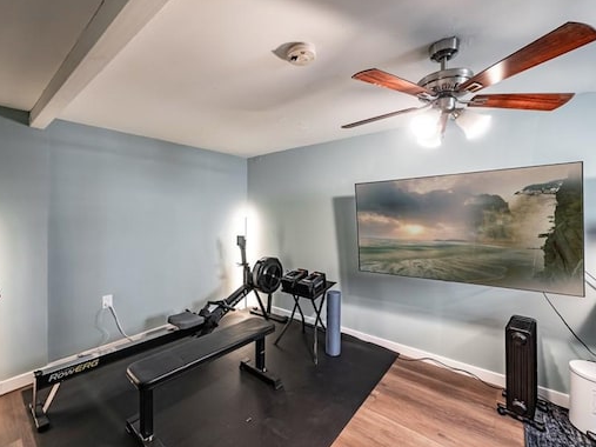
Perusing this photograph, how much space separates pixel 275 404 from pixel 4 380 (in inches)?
89.9

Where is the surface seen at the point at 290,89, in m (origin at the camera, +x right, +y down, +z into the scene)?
(-0.06, -0.99, 2.03)

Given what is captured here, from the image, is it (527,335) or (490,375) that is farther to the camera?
(490,375)

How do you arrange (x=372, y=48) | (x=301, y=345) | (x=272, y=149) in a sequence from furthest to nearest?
1. (x=272, y=149)
2. (x=301, y=345)
3. (x=372, y=48)

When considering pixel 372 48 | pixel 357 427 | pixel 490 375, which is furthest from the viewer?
pixel 490 375

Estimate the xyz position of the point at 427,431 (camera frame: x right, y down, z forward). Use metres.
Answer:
(0.91, 1.46, 2.00)

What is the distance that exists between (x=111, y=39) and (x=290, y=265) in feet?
10.6

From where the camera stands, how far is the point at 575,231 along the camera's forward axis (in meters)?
1.90

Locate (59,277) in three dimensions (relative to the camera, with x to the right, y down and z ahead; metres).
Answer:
(-2.30, 0.51, 2.65)

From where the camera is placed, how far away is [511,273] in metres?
2.18

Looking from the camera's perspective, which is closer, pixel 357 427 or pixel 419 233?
pixel 357 427

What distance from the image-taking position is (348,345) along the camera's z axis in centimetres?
323

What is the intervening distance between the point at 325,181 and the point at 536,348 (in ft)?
8.42

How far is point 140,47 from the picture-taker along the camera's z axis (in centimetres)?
149

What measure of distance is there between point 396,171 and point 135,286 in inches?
128

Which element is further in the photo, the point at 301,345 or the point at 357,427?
the point at 301,345

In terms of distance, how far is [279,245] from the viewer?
13.6 ft

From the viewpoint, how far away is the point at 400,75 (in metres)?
1.84

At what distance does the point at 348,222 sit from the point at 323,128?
45.8 inches

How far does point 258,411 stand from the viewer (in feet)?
7.14

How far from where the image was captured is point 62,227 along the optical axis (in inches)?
105

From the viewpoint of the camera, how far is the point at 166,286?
3.50 metres

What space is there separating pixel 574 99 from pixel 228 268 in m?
4.19
